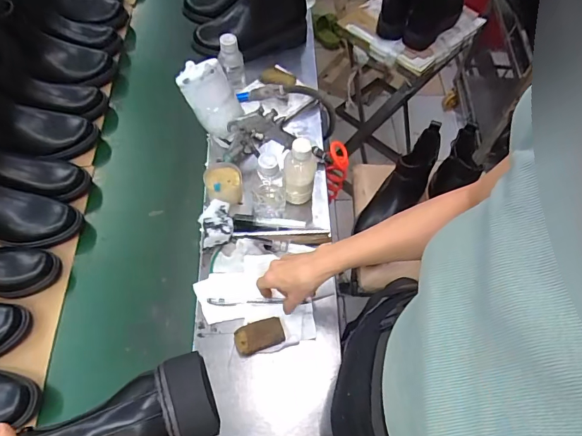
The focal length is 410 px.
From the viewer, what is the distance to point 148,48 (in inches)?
41.43

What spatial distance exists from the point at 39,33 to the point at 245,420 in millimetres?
869

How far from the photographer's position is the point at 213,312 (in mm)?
638

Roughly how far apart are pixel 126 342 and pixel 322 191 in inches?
16.90

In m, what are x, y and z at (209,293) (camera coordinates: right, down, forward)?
(-0.132, 0.124, 0.651)

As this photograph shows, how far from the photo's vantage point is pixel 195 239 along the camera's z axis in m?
0.75

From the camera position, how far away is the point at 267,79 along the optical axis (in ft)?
2.96

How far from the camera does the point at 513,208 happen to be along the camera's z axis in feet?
0.79

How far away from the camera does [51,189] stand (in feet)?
2.44

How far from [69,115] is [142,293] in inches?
16.07

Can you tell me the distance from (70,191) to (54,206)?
41mm

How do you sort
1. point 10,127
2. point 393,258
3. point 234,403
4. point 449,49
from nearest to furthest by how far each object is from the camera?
point 393,258 → point 234,403 → point 10,127 → point 449,49

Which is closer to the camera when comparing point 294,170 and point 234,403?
point 234,403

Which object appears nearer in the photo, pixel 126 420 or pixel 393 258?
pixel 126 420

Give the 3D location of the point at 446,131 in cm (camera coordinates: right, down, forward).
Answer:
(70.3, -38.4, 187.5)

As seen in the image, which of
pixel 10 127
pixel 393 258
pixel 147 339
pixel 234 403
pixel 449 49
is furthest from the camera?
pixel 449 49

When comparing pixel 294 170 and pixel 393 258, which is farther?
pixel 294 170

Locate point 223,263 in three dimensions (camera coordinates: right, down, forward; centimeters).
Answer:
(-11.2, 7.8, 67.1)

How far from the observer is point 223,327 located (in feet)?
2.07

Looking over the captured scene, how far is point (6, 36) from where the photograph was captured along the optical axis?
0.81m

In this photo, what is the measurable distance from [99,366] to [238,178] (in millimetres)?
383

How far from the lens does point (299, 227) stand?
72.0 cm

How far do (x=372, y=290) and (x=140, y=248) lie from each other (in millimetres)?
432
